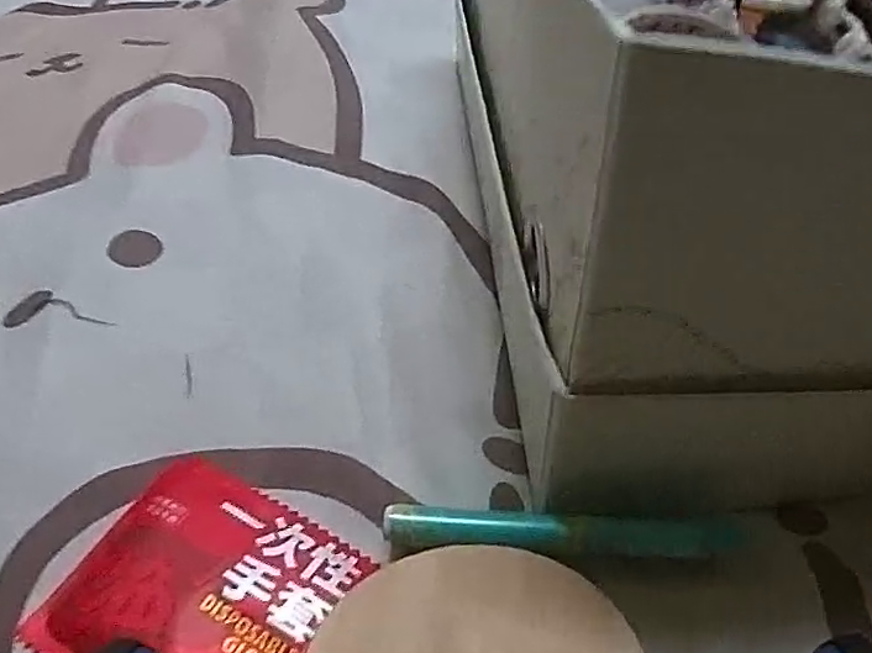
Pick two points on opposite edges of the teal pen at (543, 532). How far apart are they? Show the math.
Physical size ≈ 8.1 cm
Edges: (383, 526), (739, 540)
Apparent size = √((739 - 383)² + (540 - 526)²) = 356 px
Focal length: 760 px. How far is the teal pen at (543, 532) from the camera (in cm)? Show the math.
Depth = focal length · physical size / apparent size = 760 · 8.1 / 356 = 17.3 cm
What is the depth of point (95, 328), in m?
0.21
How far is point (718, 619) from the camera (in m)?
0.16
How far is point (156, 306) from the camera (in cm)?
21.8
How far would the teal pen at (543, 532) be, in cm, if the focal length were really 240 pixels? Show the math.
Depth = focal length · physical size / apparent size = 240 · 8.1 / 356 = 5.5 cm
